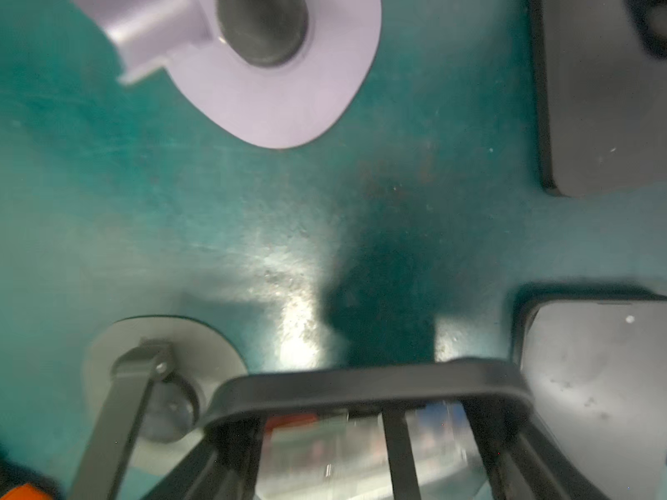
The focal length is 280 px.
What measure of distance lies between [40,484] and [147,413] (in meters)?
0.093

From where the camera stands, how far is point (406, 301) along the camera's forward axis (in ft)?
0.407

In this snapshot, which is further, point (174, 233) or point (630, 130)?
point (174, 233)

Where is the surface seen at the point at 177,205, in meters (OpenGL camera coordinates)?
(-0.066, 0.018, -0.132)

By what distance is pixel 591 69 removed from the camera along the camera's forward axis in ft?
0.293

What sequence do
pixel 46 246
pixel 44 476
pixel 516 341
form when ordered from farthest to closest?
pixel 44 476, pixel 46 246, pixel 516 341

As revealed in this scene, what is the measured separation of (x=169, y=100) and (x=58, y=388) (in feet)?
0.473

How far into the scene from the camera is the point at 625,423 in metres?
0.117

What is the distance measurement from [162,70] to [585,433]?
240mm

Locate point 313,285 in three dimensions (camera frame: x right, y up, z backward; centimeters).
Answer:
(-0.8, -1.5, -12.9)

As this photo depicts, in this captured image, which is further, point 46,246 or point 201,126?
point 46,246

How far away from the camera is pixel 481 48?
9.9cm

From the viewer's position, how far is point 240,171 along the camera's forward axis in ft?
0.407

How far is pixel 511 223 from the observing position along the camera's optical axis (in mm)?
110

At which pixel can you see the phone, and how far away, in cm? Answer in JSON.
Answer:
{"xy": [614, 383], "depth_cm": 11.4}

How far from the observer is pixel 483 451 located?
7.5 cm

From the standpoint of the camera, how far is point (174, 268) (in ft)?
0.453

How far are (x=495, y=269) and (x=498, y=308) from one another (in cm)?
1.7
